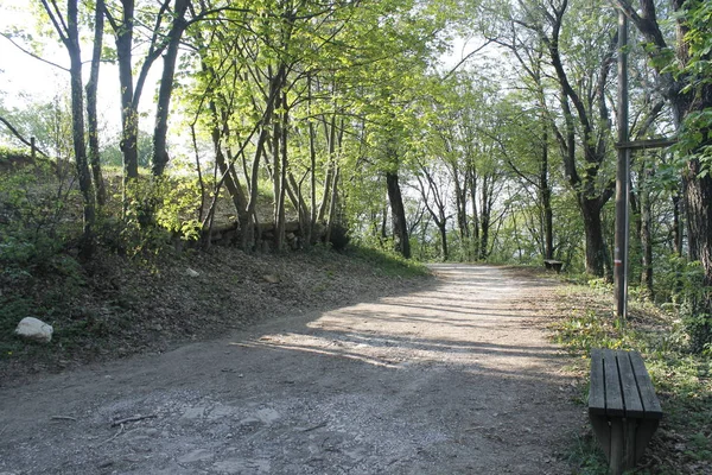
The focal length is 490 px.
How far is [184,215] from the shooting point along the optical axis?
11.2 metres

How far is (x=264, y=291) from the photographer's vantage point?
988 cm

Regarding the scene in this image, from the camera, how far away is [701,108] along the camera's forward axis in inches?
248

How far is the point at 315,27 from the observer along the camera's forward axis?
408 inches

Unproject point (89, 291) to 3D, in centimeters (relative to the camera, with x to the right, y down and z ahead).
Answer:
(-370, 75, 687)

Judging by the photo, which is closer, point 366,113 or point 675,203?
point 366,113

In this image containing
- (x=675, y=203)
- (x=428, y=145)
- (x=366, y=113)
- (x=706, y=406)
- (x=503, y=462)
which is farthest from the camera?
(x=675, y=203)

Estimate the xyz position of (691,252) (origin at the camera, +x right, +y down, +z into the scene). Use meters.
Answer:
(4.46, 0.20, 6.57)

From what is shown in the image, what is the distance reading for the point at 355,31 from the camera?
1098 cm

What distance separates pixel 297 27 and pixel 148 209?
426cm

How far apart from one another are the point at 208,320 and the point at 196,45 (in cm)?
466

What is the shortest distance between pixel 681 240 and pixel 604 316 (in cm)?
1680

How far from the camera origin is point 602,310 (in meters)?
9.10

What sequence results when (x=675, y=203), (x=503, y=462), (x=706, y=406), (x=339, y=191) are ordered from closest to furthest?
(x=503, y=462), (x=706, y=406), (x=339, y=191), (x=675, y=203)

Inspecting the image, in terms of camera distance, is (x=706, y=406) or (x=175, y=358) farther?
(x=175, y=358)

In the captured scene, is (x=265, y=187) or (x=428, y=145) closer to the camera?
(x=428, y=145)

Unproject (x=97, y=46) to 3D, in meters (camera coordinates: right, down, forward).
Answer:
(-4.05, -2.99, 7.75)

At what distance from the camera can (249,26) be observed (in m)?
9.01

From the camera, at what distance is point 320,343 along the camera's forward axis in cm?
680

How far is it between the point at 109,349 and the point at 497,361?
471 cm

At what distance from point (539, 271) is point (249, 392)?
1712 cm

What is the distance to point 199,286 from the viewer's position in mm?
8695

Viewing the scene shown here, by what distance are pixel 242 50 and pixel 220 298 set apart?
5488 mm
